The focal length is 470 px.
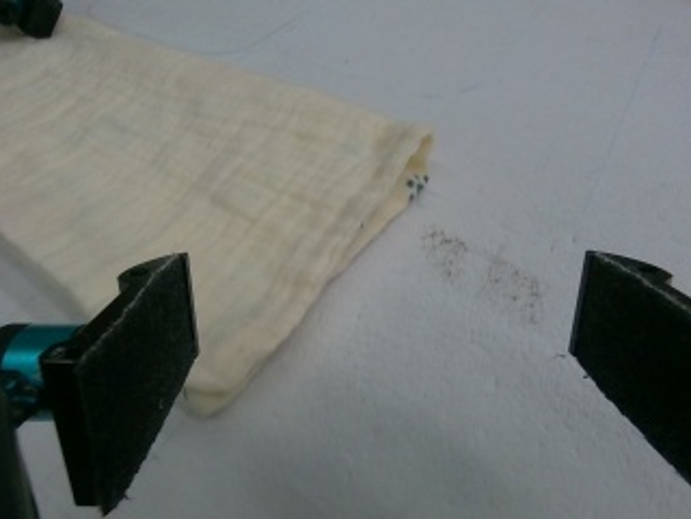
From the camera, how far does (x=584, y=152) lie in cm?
21.7

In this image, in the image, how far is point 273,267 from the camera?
0.573 feet

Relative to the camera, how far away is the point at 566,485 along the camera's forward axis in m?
0.127

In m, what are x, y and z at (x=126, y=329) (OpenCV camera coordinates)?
(-0.034, 0.011, 0.073)

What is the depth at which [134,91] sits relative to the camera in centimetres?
25.2

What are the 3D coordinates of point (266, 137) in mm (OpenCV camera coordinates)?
(-37, -57, 218)

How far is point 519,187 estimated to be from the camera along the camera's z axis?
202 millimetres

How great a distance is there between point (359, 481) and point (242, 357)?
52 mm

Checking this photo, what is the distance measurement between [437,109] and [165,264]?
0.187m

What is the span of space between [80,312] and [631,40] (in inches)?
12.92

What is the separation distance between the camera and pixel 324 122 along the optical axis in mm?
217

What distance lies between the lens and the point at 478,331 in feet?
0.514

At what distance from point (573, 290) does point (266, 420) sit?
114mm

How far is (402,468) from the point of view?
5.10 inches

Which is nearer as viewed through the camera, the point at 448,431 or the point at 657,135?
the point at 448,431

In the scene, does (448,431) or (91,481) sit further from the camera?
(448,431)

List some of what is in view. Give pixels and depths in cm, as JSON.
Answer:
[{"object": "cloth", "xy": [145, 163], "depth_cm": 21.4}]

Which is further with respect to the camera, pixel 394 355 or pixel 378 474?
pixel 394 355
